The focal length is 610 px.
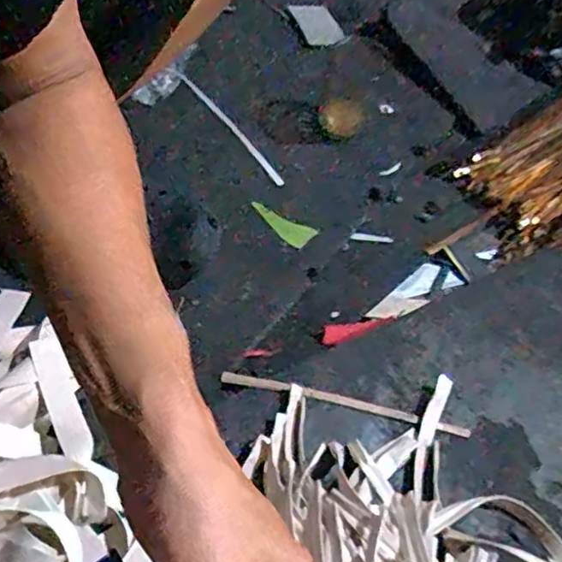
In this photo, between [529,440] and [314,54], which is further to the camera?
[314,54]

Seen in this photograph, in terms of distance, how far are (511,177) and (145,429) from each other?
60.3 cm

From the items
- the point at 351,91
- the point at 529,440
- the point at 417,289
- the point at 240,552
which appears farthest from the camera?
the point at 351,91

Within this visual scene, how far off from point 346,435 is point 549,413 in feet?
0.643

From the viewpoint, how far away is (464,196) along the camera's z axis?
2.462 ft

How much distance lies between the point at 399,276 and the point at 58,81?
45.1 cm

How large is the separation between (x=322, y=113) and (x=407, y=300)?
0.883 feet

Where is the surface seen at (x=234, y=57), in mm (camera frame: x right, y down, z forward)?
(-61, -279, 785)

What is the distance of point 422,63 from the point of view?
0.853 m

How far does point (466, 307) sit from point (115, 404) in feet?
1.563

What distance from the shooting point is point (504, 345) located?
0.638m

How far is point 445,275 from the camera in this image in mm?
680

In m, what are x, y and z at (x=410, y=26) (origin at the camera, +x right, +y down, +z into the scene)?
(0.181, -0.363, 0.930)

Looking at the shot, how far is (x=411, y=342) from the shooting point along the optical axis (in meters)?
0.627

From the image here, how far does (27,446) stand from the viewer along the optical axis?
50.2cm

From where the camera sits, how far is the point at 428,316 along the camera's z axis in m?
0.648

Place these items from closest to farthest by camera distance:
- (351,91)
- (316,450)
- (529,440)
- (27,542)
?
(27,542)
(316,450)
(529,440)
(351,91)

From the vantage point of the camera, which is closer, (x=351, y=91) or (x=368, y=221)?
(x=368, y=221)

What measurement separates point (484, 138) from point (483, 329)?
26.6 cm

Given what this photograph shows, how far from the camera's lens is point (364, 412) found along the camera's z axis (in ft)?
1.842

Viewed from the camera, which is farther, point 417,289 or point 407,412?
point 417,289

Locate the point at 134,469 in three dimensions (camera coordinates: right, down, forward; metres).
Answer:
(-0.064, 0.083, 0.260)

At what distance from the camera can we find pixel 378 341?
62.0 centimetres
